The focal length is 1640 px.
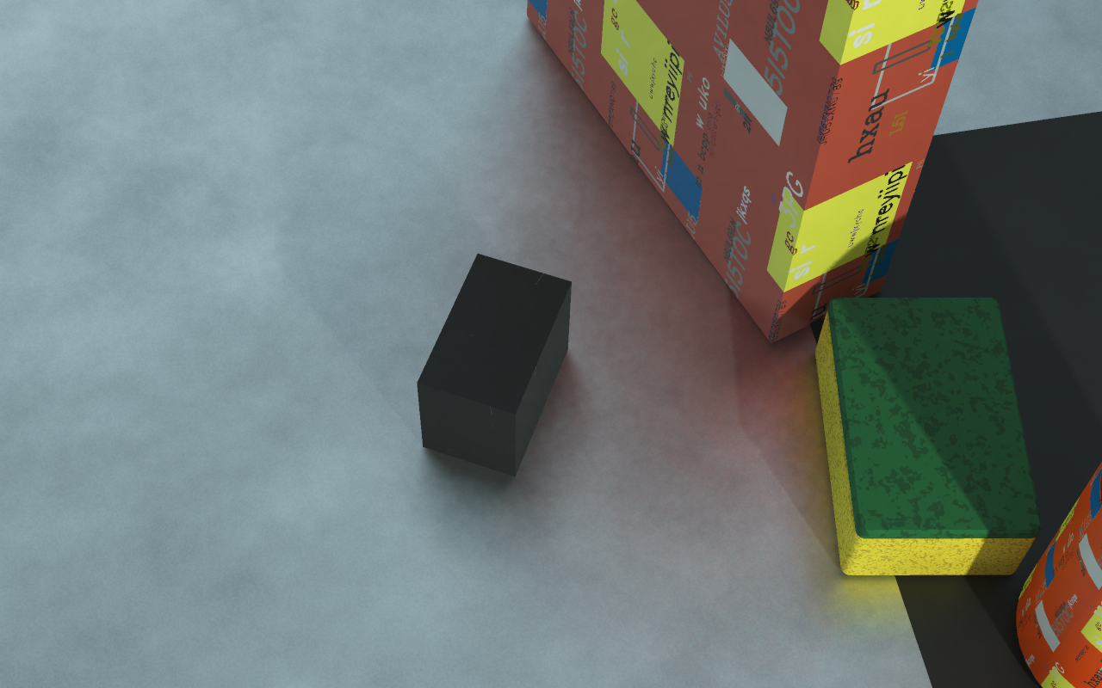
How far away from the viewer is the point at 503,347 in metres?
0.60

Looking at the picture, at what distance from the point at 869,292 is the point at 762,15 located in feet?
0.52

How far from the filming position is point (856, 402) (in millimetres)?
599

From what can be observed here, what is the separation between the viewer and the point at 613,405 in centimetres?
64.0

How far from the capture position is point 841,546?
601 millimetres

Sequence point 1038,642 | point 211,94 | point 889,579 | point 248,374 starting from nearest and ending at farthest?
point 1038,642
point 889,579
point 248,374
point 211,94

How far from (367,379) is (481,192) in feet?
0.34

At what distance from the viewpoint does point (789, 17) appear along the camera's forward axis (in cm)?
53.5

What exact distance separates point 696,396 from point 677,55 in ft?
0.43

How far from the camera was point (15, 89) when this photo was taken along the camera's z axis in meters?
0.72

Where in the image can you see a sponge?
(924, 438)

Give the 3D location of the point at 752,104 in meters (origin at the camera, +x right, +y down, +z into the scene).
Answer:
(0.072, -0.086, 0.584)

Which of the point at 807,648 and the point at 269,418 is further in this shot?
the point at 269,418

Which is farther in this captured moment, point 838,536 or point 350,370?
point 350,370

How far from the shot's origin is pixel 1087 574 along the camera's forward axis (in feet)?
1.70

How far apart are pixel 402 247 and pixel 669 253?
111 millimetres

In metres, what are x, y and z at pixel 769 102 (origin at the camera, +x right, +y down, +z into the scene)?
(0.076, -0.084, 0.572)

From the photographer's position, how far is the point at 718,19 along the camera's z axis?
581 millimetres
